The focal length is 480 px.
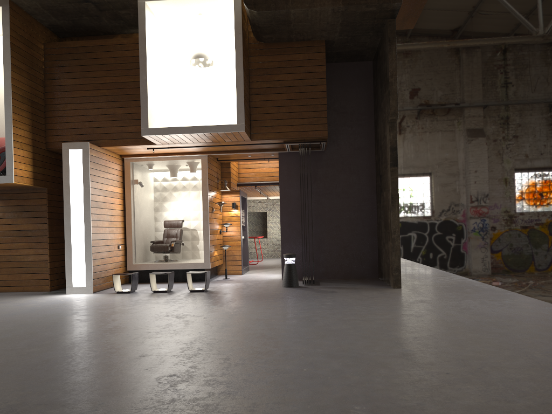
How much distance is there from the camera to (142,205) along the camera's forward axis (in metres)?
12.2

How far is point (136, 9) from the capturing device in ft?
31.8

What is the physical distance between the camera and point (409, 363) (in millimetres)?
4095

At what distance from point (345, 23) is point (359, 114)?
2.51 meters

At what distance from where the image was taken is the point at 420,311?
6606mm

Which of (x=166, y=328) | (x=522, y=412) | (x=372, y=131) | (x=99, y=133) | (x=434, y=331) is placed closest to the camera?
(x=522, y=412)

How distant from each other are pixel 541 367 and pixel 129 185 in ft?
31.8

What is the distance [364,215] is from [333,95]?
9.52 feet

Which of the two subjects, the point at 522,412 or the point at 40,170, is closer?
the point at 522,412

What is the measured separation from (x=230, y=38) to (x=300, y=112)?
2.60 meters

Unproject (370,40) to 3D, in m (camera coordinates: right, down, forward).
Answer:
(1.95, -3.96, 9.91)

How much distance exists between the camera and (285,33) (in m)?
9.47

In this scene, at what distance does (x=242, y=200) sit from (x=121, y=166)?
4.00 metres

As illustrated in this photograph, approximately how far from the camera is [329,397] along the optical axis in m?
3.32

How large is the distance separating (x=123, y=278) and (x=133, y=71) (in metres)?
4.68

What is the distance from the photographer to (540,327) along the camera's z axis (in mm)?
5361

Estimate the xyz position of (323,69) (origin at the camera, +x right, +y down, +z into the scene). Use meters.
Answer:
(0.98, -3.32, 9.83)

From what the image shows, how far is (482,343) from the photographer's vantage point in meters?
4.70

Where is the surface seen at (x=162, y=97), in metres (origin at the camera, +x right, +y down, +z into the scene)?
(-2.40, -2.81, 10.08)

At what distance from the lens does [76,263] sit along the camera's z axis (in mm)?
9715

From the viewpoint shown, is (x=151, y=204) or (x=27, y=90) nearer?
(x=27, y=90)

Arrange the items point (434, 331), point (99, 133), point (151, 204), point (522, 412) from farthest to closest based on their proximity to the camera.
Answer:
point (151, 204)
point (99, 133)
point (434, 331)
point (522, 412)

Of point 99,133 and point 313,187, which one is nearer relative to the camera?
point 99,133
